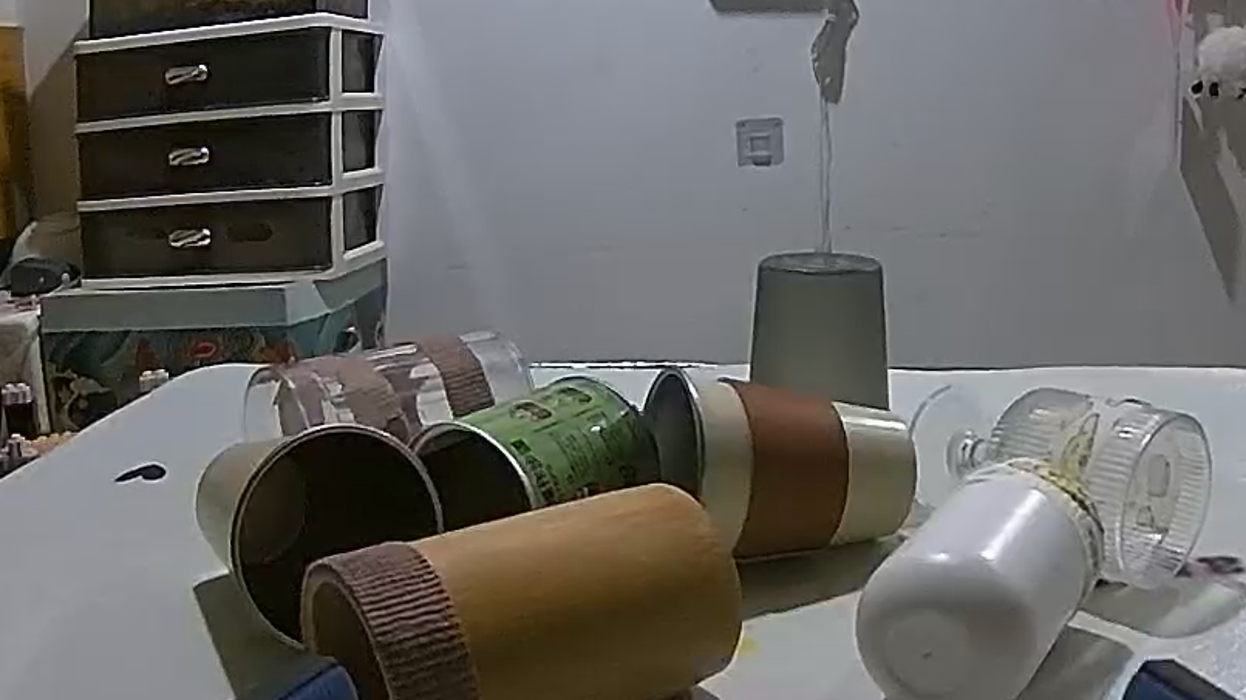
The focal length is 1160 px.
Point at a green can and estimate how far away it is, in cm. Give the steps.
Position in the image: (566, 441)
Endpoints: (428, 473), (644, 421)
Size in pixels = √((644 - 428)² + (473 - 421)²) = 222 px
Real size ≈ 9.2 cm
Distance = focal length × real size / size in pixels = 1160 × 9.2 / 222 = 48.1 cm
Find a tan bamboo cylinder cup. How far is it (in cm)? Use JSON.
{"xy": [489, 642], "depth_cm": 30.7}
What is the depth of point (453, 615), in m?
0.304
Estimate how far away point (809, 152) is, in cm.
137.1
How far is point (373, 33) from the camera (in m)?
1.302
